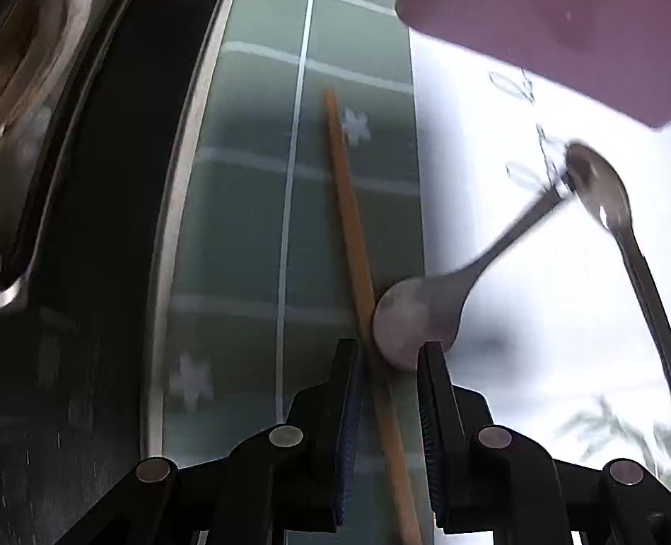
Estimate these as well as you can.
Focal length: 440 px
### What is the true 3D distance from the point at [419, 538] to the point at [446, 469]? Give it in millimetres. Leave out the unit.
75

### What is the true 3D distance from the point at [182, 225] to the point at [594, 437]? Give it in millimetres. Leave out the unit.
169

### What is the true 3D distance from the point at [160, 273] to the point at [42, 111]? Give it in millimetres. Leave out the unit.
80

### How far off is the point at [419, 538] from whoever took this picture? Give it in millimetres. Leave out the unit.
122

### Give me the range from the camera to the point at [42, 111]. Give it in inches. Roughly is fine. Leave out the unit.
5

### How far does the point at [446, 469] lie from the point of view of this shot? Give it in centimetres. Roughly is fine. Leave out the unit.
7

